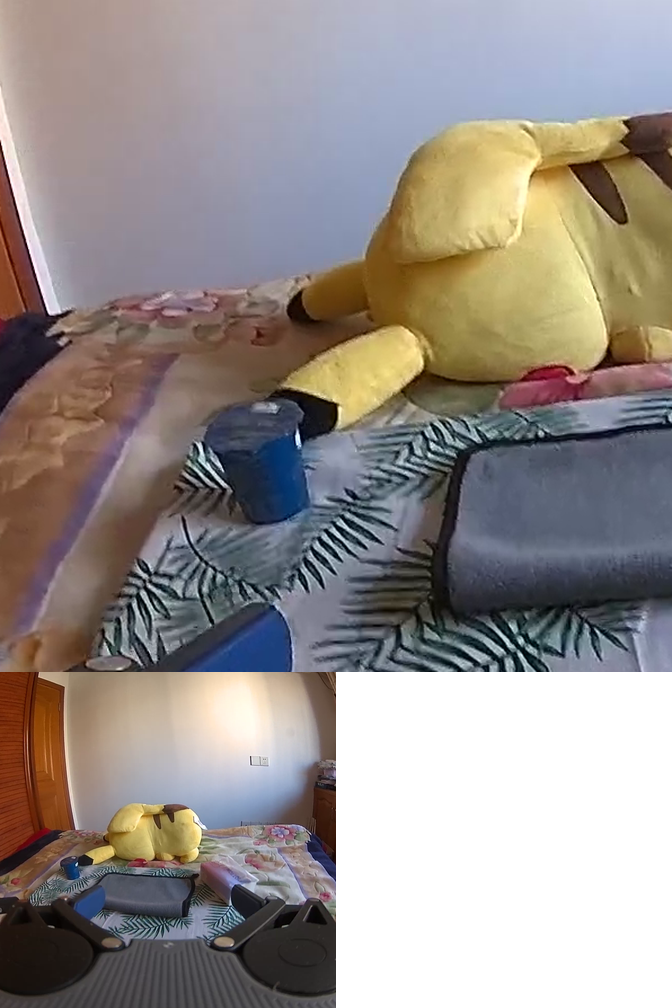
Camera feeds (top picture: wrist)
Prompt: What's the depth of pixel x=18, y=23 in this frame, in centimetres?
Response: Roughly 173.4 cm.

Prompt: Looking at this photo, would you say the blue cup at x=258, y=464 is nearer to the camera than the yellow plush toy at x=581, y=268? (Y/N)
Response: Y

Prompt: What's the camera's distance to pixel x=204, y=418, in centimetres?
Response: About 75.2 cm from the camera.

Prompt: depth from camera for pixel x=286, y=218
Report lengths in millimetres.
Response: Looks like 1798 mm.

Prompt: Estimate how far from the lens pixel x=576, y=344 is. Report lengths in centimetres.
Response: 68.3 cm from the camera.

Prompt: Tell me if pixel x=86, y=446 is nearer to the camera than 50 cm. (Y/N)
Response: N

